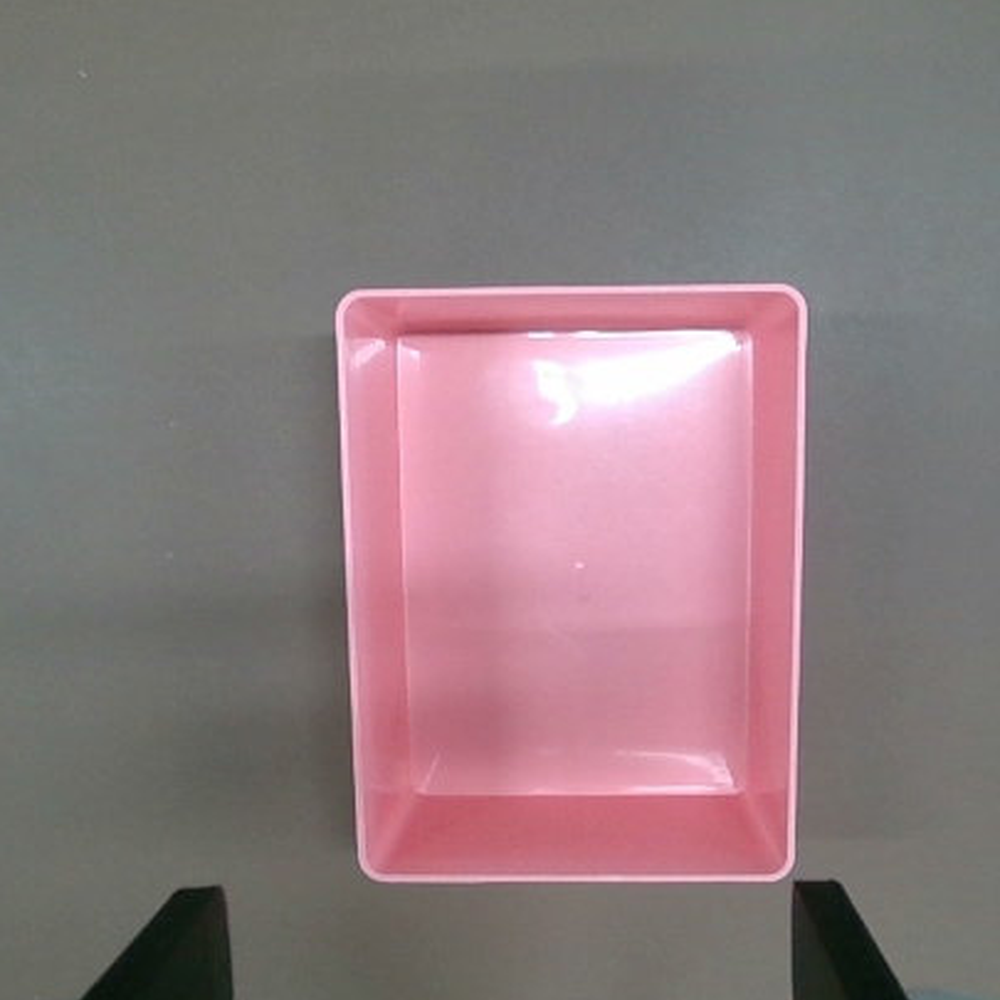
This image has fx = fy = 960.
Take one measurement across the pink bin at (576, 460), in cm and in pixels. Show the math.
True span ≈ 32.2 cm
Edge pixels: (571, 290), (571, 877)
Apparent span = 877 - 290 = 587 px
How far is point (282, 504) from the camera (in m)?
0.602
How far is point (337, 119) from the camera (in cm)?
57.0
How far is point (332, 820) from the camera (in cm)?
63.0
